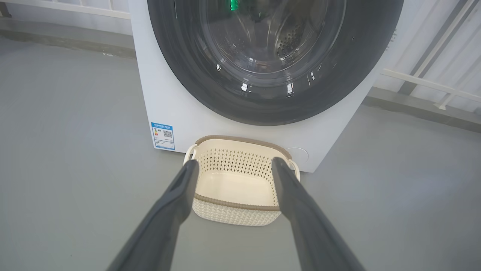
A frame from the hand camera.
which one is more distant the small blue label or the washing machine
the small blue label
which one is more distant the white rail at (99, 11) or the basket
the white rail
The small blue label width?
6.3 centimetres
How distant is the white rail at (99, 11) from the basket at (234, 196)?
128.7 centimetres
